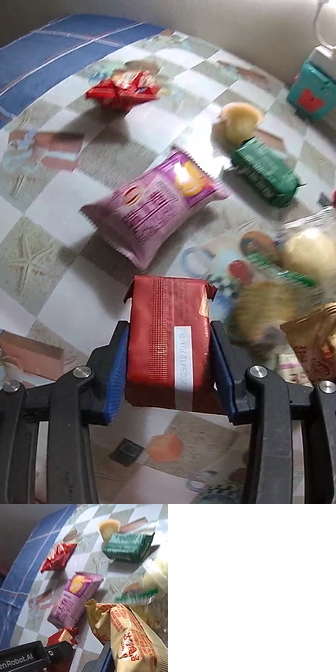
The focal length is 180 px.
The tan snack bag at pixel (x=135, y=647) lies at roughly 89 mm from the camera.
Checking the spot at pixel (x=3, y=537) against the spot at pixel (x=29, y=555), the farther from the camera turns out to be the spot at pixel (x=3, y=537).
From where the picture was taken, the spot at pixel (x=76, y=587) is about 280 mm away.
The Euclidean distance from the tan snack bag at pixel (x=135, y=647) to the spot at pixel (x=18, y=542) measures 1127 mm.
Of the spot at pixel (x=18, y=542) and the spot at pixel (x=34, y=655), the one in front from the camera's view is the spot at pixel (x=34, y=655).
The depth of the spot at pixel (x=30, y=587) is 475 mm.
